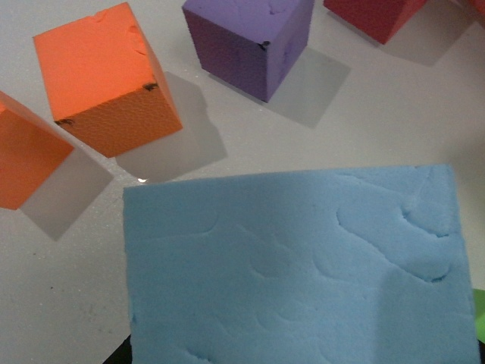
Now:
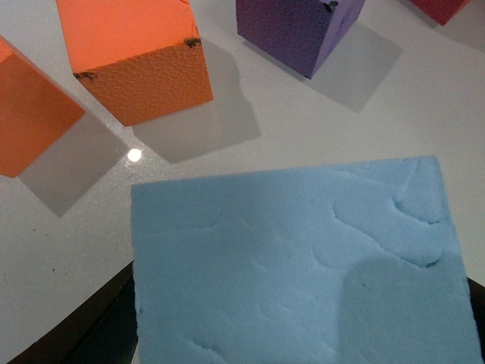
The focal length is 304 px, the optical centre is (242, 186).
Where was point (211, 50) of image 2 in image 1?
[180, 84]
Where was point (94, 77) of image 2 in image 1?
[72, 122]
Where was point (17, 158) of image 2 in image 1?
[17, 193]
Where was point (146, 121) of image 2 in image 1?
[127, 152]
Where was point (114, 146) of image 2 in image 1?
[100, 176]
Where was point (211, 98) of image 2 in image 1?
[181, 127]
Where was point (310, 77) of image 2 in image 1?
[267, 101]
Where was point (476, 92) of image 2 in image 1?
[418, 101]
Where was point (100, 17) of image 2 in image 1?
[74, 73]
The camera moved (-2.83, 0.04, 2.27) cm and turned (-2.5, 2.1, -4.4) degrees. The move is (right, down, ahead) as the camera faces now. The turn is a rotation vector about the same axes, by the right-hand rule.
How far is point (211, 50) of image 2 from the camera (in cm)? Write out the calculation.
Match in image 1: (180, 84)
Lens distortion: small
Without the rotation = (180, 84) rotated by (2.5, -2.1, 4.4) degrees = (176, 63)
Disparity in x = 176 − 211 = -35 px
Pixels from centre = 176 − 242 = -66 px
Depth = (focal length × move right − pixels from centre × move ahead) / disparity = (304 × (-2.83) − (-66) × 2.27) / (-35) = (-860.32 − (-149.82)) / (-35) = -710.5 / (-35) = 20.3 cm
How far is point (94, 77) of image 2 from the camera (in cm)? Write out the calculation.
Match in image 1: (72, 122)
Lens distortion: small
Without the rotation = (72, 122) rotated by (2.5, -2.1, 4.4) degrees = (61, 93)
Disparity in x = 61 − 94 = -33 px
Pixels from centre = 61 − 242 = -181 px
Depth = (focal length × move right − pixels from centre × move ahead) / disparity = (304 × (-2.83) − (-181) × 2.27) / (-33) = (-860.32 − (-410.87)) / (-33) = -449.45 / (-33) = 13.6 cm
